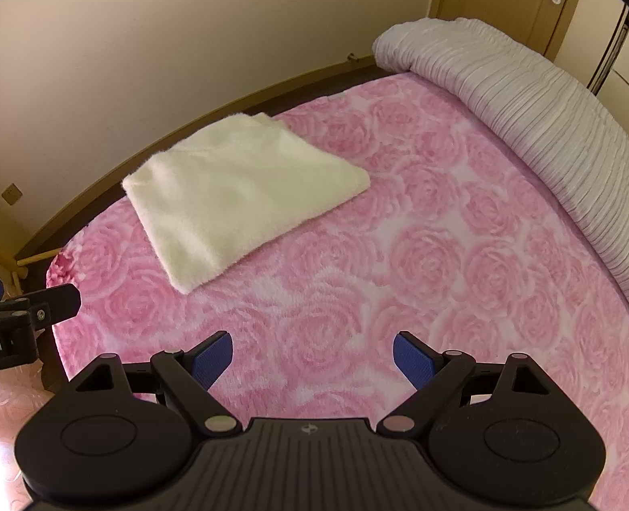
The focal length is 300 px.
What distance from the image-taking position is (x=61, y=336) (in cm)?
32.9

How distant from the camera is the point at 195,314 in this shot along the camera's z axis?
0.372 metres

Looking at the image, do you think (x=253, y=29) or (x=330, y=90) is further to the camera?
(x=330, y=90)

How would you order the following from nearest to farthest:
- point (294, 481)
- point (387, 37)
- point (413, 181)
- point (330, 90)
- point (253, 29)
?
1. point (294, 481)
2. point (413, 181)
3. point (387, 37)
4. point (253, 29)
5. point (330, 90)

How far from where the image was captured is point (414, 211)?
0.472 meters

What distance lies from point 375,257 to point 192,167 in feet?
0.991

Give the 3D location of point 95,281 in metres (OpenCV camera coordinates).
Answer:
(-0.338, 0.036, 0.372)

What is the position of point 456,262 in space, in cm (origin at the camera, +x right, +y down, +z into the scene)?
(22.5, 0.9, 43.6)

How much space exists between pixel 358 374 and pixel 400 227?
9.16 inches

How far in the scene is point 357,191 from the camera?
0.453m

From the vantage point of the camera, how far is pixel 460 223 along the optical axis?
0.466 meters

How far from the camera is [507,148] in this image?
54.8 centimetres

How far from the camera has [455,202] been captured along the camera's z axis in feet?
1.590

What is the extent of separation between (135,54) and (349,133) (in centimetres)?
92.1

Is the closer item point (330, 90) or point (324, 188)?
point (324, 188)

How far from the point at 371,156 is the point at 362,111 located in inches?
5.01

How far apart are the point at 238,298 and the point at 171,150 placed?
0.261 meters

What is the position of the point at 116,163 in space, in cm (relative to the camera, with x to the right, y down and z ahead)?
(-87.6, -41.9, 107.3)

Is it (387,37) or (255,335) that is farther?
(387,37)

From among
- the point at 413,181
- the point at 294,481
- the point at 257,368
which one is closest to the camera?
the point at 294,481

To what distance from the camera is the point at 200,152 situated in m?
0.415

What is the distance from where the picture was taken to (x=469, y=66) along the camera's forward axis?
1.671 ft

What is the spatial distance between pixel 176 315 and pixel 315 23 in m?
1.430
